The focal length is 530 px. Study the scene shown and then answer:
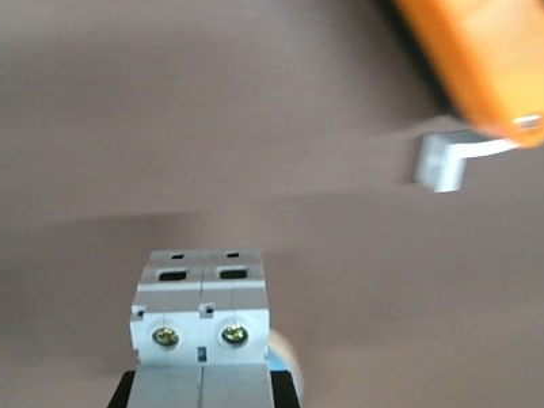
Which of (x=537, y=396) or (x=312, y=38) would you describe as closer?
(x=312, y=38)

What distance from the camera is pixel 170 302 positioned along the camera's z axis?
0.475 ft

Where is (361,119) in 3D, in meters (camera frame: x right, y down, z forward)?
(0.038, -0.036, 0.226)

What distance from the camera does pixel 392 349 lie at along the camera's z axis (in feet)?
0.876

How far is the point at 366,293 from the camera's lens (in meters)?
0.255

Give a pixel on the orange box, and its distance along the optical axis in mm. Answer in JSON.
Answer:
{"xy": [537, 15], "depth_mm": 157}

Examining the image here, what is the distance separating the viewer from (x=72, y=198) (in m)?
0.223

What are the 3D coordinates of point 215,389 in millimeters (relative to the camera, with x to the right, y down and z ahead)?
(-15, 49, 136)

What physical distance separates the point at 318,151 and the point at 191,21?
0.075 meters

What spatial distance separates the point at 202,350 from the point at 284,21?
0.132 meters

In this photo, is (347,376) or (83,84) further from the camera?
(347,376)

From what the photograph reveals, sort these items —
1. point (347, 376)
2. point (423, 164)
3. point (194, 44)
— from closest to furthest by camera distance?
point (194, 44) → point (423, 164) → point (347, 376)

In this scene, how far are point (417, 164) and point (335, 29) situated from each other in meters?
0.069

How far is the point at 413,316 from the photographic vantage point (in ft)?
0.858

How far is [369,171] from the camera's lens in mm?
234

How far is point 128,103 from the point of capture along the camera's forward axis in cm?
21.3

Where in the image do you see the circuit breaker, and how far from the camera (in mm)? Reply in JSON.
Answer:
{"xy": [202, 388], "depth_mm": 137}

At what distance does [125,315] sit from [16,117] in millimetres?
102

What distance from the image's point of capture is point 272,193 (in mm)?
233
